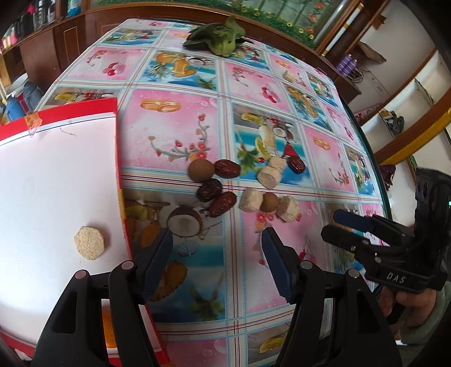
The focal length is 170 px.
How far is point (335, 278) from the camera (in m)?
0.059
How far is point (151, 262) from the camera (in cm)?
7.6
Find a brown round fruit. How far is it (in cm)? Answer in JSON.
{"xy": [201, 170], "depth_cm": 16.6}
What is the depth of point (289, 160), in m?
0.223
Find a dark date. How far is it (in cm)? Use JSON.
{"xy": [210, 189], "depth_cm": 16.4}
